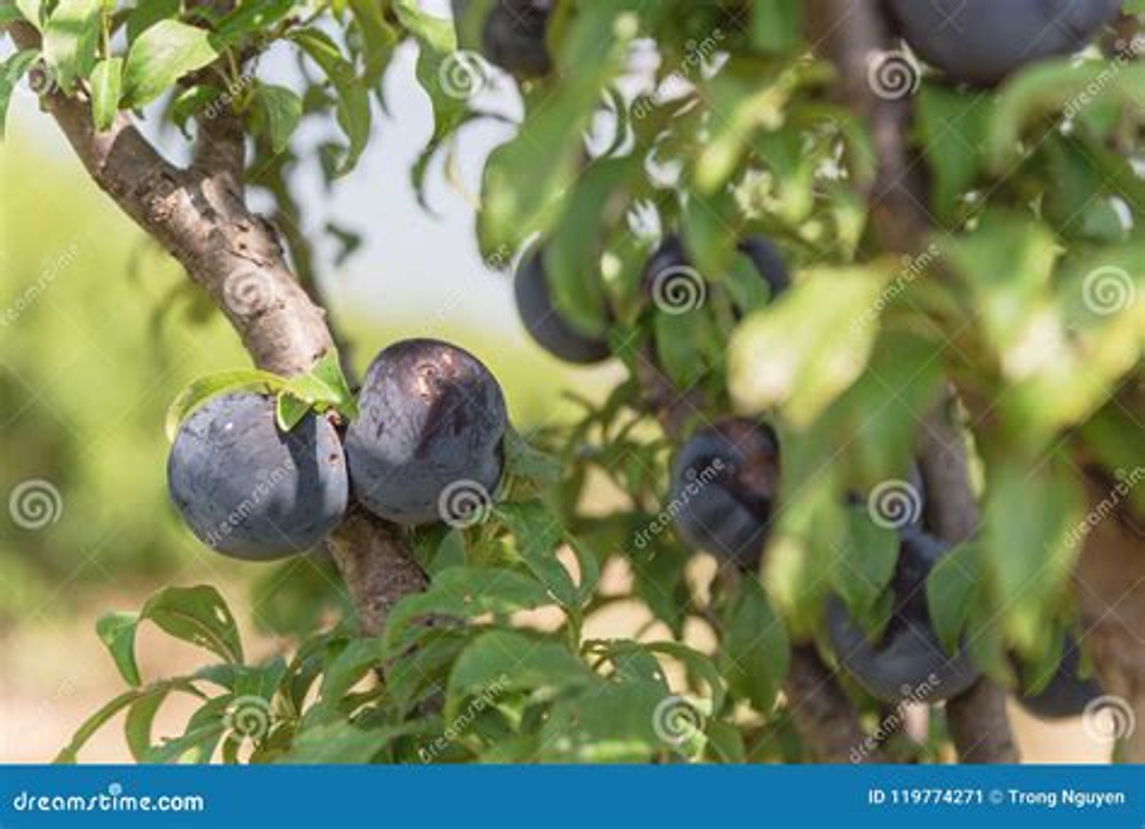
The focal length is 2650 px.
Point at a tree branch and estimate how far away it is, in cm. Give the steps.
Position in the image: (230, 281)
Endpoints: (27, 25), (414, 590)
Size in pixels = sqrt((414 - 27)^2 + (590 - 25)^2) = 685 px
Actual size: about 21.4 cm
Depth = focal length * actual size / size in pixels = 2650 * 21.4 / 685 = 82.8 cm
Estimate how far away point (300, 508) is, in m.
0.792
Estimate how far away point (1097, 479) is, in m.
0.642
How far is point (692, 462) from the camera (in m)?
0.940
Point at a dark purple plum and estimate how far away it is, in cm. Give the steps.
Position in the image: (426, 431)
Endpoints: (399, 523), (450, 346)
Size in pixels = sqrt((450 - 399)^2 + (523 - 346)^2) = 184 px
Actual size: about 5.5 cm
Depth = focal length * actual size / size in pixels = 2650 * 5.5 / 184 = 79.2 cm
